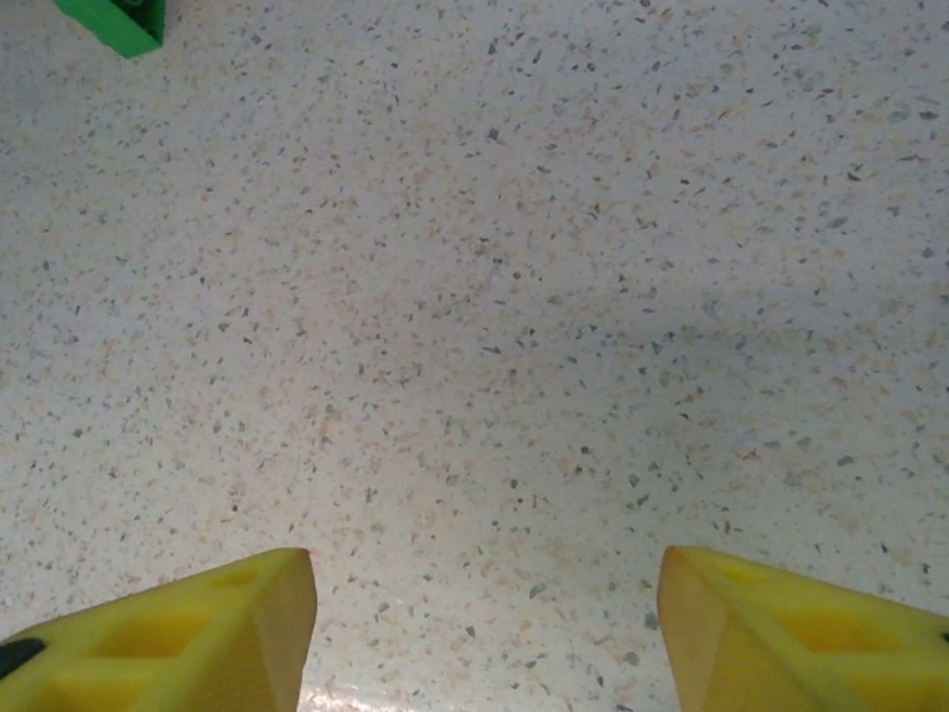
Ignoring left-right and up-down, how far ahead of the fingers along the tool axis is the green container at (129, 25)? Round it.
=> 19 centimetres.
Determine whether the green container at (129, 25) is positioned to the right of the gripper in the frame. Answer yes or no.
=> No.
